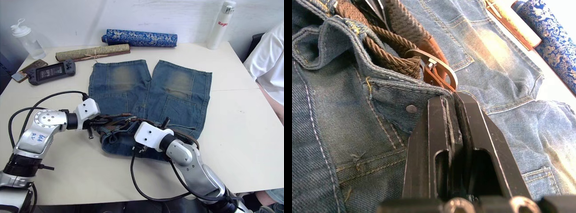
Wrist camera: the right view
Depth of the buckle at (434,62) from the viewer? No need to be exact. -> approx. 11 cm
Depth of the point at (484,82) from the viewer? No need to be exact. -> approx. 26 cm
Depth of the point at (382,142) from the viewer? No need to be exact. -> approx. 11 cm
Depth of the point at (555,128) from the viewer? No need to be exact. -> approx. 30 cm
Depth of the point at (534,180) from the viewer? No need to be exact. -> approx. 20 cm
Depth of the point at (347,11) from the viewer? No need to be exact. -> approx. 11 cm
